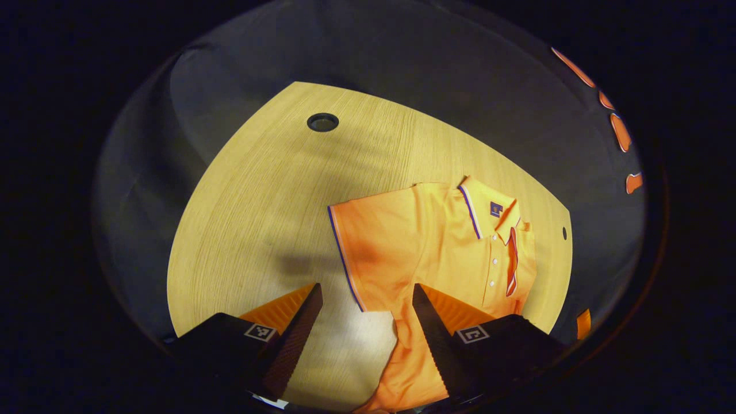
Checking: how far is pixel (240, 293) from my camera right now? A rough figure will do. approximately 0.16 meters
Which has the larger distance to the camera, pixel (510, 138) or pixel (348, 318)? pixel (510, 138)
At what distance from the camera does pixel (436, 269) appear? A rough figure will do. approximately 0.23 meters
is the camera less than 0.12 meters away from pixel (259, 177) nope
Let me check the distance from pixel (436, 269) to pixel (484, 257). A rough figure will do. approximately 0.10 meters
